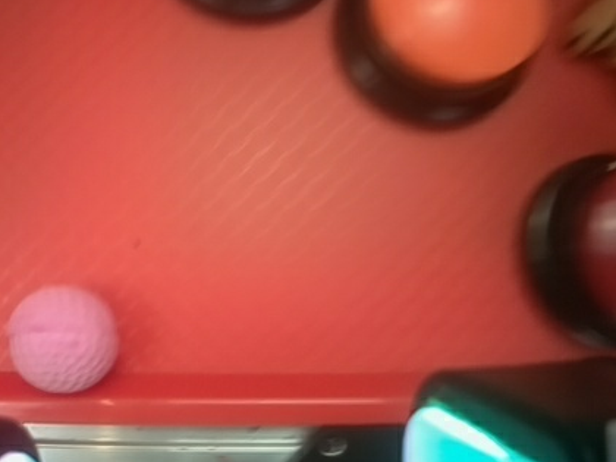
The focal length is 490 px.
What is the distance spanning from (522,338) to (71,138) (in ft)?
0.75

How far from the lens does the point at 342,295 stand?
0.22 m

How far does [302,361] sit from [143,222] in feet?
0.31

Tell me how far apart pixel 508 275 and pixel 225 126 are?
14.8cm

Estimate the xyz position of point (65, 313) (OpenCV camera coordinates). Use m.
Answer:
(-0.091, 0.030, 0.171)

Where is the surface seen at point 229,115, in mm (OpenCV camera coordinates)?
(-36, -54, 227)

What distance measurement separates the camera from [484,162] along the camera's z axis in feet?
0.79

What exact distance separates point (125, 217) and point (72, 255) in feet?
0.10

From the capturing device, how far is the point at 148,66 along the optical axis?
0.23 metres

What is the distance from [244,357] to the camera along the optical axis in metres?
0.21

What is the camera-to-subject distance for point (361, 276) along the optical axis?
0.22m

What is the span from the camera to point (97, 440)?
202mm

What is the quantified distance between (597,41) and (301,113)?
0.15 m

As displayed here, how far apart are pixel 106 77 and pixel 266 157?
0.277 ft

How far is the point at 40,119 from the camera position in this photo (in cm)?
21.3

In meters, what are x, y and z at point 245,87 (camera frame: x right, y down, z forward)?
(-0.029, -0.067, 0.230)

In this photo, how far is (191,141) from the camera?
222 mm

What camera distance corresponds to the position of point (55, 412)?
179mm
